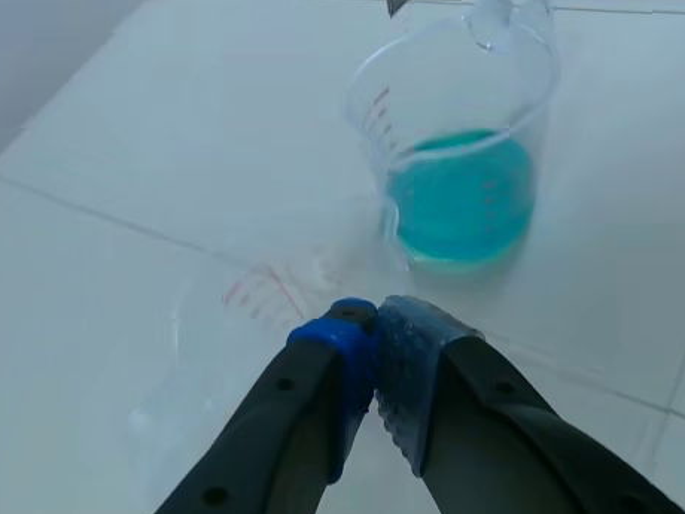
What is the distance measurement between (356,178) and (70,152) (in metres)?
0.246

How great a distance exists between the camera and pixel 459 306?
0.289 metres

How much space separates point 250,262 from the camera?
34.5 cm

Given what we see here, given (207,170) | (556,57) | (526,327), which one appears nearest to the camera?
(526,327)

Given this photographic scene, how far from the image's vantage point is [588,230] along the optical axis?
0.293 metres

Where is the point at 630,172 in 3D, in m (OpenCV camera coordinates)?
(0.146, -0.043, 0.305)

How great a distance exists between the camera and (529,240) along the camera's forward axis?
299 mm

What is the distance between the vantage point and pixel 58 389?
33.0 cm

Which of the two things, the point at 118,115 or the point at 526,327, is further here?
the point at 118,115

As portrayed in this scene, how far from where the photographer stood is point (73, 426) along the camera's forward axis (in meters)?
0.312

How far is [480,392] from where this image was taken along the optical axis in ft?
0.292

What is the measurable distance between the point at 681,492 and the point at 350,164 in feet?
0.800

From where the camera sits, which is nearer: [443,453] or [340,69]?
[443,453]

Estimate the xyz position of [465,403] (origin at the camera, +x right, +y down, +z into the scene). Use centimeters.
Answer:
(2.0, 2.3, 9.3)

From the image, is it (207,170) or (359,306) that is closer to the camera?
(359,306)

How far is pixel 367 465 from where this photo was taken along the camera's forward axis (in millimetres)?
256

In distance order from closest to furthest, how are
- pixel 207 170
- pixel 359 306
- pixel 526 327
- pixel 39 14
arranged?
pixel 359 306, pixel 526 327, pixel 207 170, pixel 39 14

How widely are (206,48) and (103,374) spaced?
28.7 centimetres

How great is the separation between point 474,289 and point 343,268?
7.3 cm

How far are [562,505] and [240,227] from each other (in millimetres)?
313

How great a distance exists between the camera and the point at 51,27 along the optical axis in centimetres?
65.1

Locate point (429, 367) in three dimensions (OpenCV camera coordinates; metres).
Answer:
(0.016, 0.020, 0.105)

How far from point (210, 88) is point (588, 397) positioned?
1.133ft
